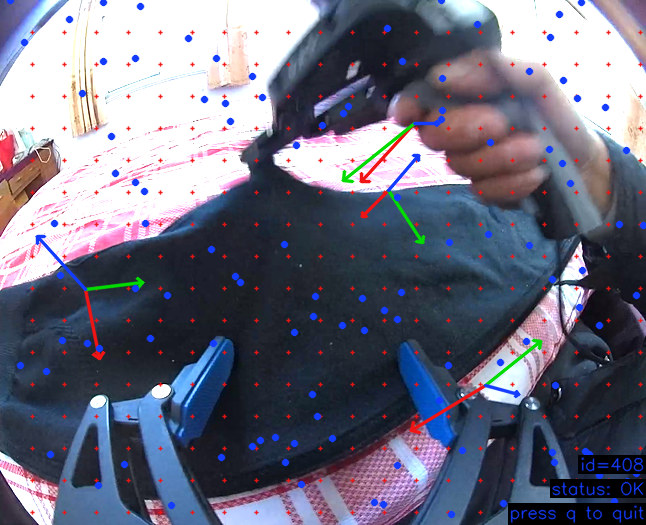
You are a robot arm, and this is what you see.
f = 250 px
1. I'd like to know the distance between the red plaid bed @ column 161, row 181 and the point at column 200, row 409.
10.9 in
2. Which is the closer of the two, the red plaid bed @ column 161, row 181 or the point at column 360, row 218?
the point at column 360, row 218
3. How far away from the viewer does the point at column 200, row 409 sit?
2.8 in
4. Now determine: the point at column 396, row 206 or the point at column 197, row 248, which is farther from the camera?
the point at column 396, row 206
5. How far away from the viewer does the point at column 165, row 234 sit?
5.1 in
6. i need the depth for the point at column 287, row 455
3.2 in
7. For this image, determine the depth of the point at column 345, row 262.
5.8 in
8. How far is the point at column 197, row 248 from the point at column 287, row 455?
4.5 in
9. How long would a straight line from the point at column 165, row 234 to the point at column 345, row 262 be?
4.4 in
